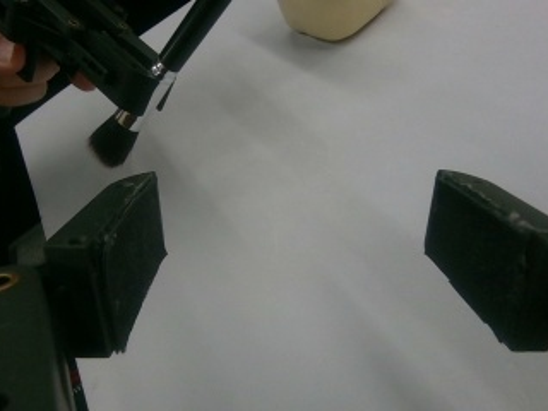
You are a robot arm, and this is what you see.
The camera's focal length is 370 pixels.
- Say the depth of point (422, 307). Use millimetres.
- 172 millimetres
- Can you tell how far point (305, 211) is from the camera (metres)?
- 0.227 metres
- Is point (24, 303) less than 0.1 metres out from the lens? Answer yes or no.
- Yes
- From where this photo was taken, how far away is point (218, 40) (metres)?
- 0.399 metres
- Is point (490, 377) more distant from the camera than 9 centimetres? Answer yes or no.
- Yes
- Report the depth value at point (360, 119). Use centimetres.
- 25.6 centimetres
